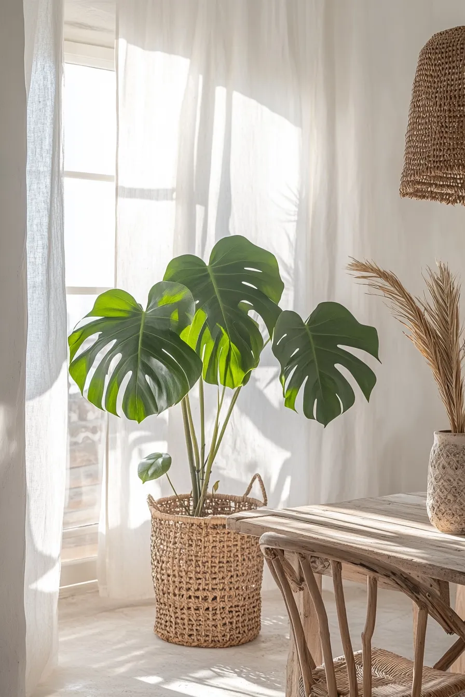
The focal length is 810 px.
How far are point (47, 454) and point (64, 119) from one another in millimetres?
1368

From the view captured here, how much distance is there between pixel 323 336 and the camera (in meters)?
2.57

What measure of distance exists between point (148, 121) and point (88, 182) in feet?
1.27

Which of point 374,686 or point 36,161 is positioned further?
point 36,161

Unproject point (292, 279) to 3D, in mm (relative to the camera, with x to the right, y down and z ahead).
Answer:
(252, -291, 3414)

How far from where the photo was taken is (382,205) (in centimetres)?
353

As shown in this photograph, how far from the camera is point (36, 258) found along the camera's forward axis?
248cm

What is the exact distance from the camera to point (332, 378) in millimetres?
2510

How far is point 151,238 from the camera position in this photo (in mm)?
3094

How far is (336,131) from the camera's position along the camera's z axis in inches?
138

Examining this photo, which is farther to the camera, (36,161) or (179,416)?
(179,416)

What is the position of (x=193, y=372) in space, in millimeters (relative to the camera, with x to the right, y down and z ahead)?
(-110, 68, 2273)

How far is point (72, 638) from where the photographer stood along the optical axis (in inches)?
112

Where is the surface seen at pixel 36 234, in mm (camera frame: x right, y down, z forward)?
(-600, -348, 2480)

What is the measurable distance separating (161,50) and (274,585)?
2205mm

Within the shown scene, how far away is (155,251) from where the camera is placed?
3.10 meters

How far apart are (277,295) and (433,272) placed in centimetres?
108

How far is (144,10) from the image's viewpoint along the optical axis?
9.98 ft

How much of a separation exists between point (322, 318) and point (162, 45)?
128 centimetres

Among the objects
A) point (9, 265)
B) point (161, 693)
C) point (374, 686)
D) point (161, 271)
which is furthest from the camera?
point (161, 271)

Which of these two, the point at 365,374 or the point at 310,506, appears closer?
the point at 310,506

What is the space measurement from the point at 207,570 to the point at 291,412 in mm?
946

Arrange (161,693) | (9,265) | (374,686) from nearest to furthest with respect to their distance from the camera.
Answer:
(374,686), (9,265), (161,693)
